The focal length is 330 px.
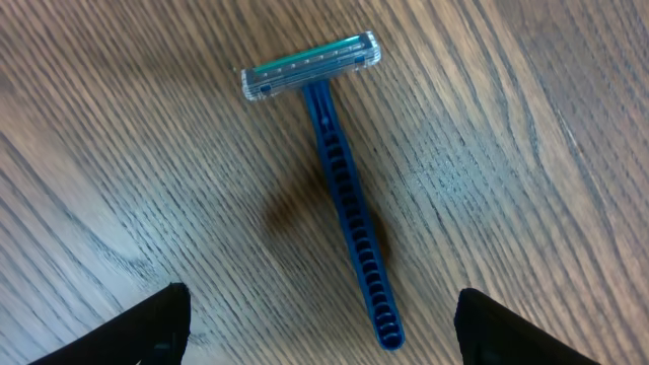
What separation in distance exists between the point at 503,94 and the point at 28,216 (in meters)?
0.184

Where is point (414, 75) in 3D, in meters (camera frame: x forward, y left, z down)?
(0.117, -0.032, -0.039)

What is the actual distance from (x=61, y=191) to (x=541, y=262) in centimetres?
18.8

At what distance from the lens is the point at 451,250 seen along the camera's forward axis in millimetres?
129

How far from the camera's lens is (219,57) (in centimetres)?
11.6

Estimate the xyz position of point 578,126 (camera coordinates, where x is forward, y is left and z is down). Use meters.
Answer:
(0.121, -0.094, -0.021)

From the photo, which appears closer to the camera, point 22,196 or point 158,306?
point 158,306

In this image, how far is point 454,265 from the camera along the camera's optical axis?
13.0 cm

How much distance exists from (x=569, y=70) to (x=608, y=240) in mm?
69

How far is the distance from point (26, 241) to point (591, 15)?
0.225m

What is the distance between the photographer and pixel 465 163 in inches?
4.84

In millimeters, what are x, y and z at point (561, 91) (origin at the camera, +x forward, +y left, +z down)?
(119, -86, -34)

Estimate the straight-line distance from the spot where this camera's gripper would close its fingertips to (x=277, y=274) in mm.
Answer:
39

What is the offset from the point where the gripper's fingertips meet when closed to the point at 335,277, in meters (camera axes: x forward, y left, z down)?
(0.035, -0.005, 0.003)

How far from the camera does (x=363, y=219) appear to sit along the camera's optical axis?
11.9 cm

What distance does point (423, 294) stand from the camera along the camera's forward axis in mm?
132

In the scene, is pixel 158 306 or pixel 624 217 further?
pixel 624 217

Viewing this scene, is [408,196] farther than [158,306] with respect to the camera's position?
Yes

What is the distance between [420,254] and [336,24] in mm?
91

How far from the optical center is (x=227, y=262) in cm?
12.8

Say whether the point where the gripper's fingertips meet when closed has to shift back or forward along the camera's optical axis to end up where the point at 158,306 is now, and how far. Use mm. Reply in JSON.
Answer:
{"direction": "back", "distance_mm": 18}

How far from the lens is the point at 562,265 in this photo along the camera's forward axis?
0.130 meters

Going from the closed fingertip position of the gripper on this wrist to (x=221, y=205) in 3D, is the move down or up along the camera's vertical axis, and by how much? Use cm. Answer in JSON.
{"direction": "up", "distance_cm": 2.6}

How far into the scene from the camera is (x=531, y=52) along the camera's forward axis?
11.6 cm

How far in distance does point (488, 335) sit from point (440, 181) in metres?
0.059
